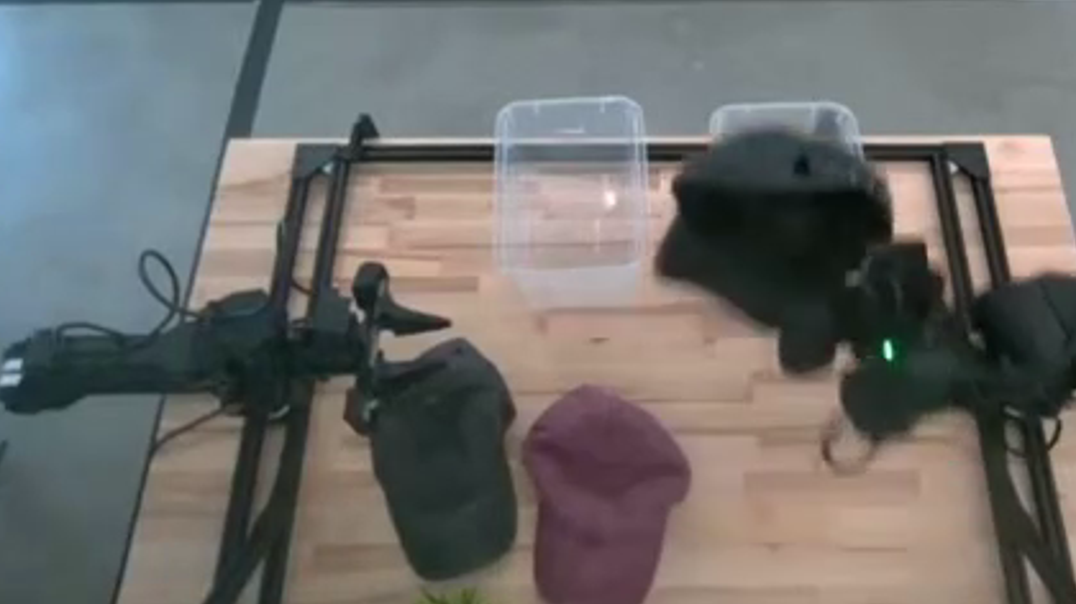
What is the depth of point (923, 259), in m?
0.688
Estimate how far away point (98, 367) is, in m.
0.855
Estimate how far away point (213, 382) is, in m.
0.853
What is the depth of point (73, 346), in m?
0.858
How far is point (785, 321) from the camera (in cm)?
68.7
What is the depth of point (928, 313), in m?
0.686
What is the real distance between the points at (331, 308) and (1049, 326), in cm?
63.8
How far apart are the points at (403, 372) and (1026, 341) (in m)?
0.587
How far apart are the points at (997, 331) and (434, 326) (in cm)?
56.5
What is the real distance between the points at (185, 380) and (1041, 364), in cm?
81.1
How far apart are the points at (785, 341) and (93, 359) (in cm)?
71.1
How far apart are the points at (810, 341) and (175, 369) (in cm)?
64.4
